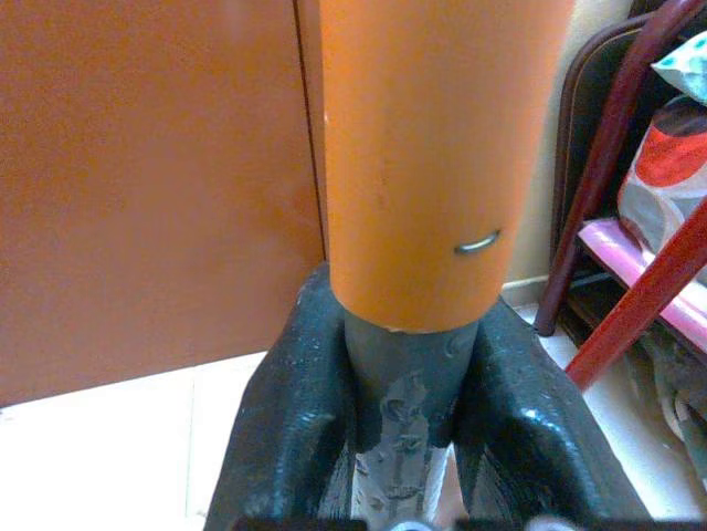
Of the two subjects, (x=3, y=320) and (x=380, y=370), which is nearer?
(x=380, y=370)

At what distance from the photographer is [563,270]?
0.946m

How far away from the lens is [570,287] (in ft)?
3.276

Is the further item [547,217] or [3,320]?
[547,217]

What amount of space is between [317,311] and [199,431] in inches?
37.31

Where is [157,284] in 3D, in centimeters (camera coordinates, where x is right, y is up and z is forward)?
(-38.7, -3.5, 86.8)

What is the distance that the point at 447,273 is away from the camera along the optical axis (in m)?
0.057

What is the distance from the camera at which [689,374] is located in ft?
2.576

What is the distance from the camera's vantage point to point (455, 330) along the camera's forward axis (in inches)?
2.43

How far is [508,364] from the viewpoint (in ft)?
0.212

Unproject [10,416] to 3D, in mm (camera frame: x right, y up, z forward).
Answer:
(-737, -316, 950)

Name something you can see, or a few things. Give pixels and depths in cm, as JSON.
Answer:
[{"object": "dustpan handle", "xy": [432, 165], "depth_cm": 5.7}]

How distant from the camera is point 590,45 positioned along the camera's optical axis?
754 mm

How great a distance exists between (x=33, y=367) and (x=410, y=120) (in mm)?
1106

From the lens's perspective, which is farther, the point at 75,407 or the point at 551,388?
the point at 75,407

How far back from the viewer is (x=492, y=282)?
6.0 cm

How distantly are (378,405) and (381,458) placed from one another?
1.6cm

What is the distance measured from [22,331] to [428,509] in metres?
1.003
